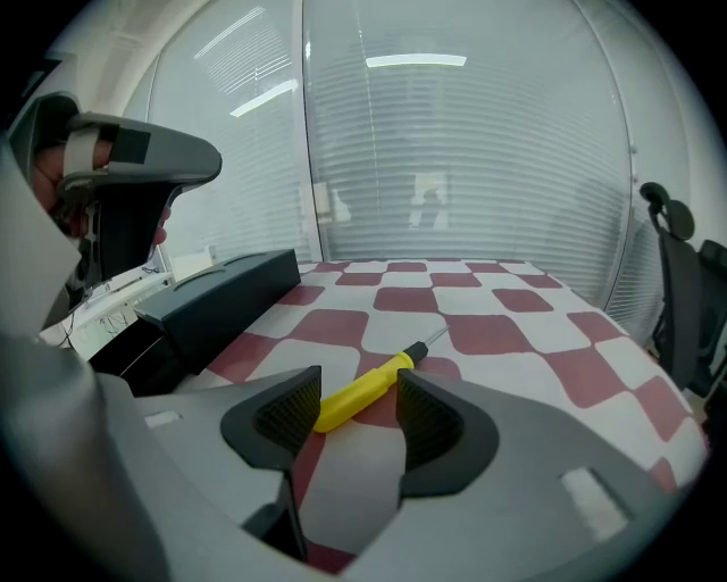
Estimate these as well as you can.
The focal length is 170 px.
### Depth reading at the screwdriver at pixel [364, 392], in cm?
9.9 centimetres.

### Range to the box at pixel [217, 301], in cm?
14.7 centimetres.

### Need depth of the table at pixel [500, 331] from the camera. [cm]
15.1 centimetres.

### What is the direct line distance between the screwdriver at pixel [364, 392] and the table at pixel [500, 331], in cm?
15.4 centimetres.

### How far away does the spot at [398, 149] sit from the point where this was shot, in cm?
31.3 centimetres.

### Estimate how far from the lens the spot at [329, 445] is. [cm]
8.0 centimetres.

